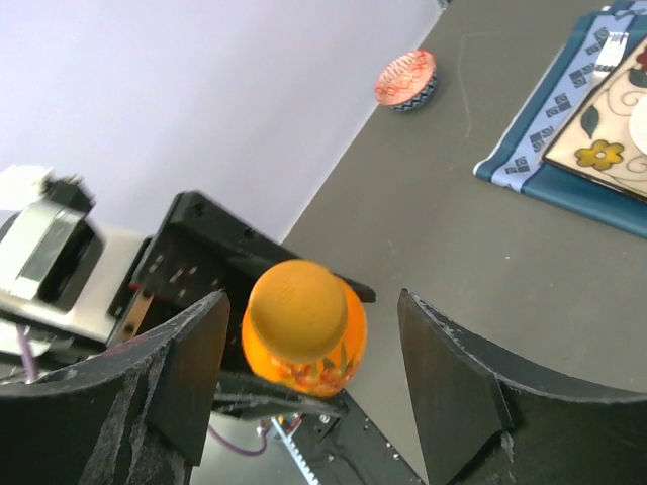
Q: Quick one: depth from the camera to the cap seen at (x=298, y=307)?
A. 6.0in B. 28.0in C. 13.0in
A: A
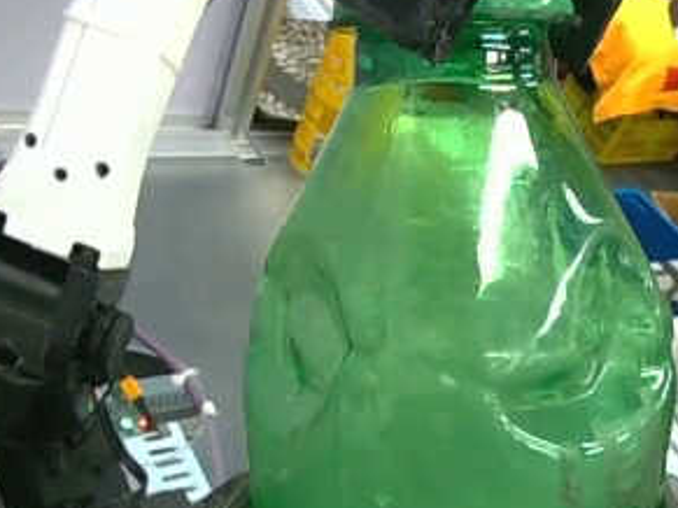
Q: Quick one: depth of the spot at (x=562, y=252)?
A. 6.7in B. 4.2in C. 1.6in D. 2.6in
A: B
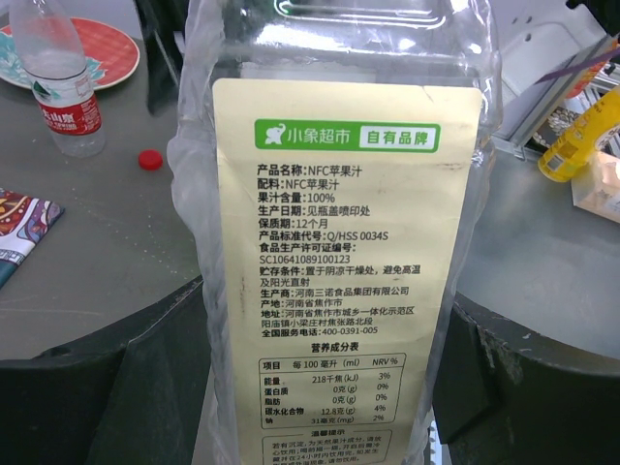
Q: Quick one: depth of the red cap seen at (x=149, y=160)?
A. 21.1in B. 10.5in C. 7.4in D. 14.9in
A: A
